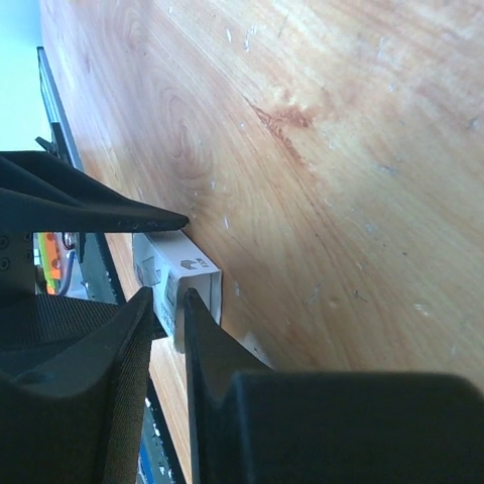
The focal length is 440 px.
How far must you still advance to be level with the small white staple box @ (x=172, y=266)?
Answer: 0.8 centimetres
